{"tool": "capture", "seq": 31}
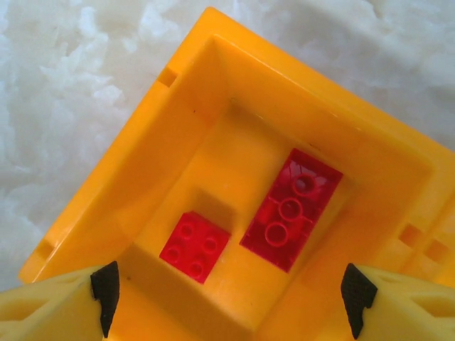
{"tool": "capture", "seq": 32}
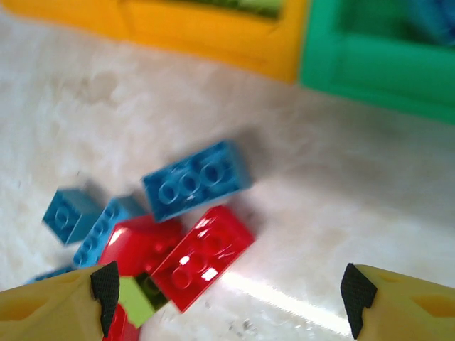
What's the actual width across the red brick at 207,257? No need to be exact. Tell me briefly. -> From the image, the width of the red brick at 207,257 is estimated at 3 cm.
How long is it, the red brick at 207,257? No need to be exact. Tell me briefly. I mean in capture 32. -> The actual length of the red brick at 207,257 is close to 7 cm.
